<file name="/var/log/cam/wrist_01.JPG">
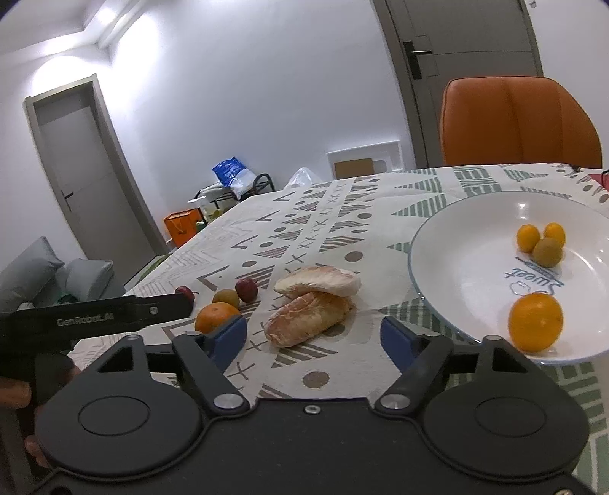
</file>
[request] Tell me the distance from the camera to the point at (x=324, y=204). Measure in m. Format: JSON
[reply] {"answer_m": 0.447}
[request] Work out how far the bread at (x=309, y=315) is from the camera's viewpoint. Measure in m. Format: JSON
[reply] {"answer_m": 0.223}
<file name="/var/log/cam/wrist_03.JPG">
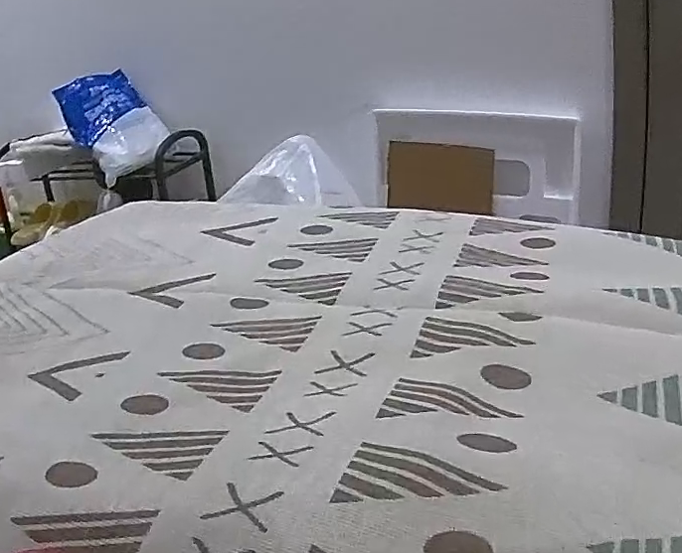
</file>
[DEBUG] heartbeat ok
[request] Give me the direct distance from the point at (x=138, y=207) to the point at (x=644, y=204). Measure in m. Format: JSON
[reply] {"answer_m": 1.298}
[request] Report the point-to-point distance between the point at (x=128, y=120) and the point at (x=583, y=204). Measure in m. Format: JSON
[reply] {"answer_m": 1.122}
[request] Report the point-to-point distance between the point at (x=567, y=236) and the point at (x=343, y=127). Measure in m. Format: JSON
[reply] {"answer_m": 1.398}
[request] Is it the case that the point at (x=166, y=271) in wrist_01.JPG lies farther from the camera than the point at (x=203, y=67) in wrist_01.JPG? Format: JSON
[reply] {"answer": false}
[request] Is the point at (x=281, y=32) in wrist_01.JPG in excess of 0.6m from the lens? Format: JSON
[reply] {"answer": true}
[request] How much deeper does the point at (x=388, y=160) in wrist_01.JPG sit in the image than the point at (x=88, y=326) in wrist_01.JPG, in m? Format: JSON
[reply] {"answer_m": 1.487}
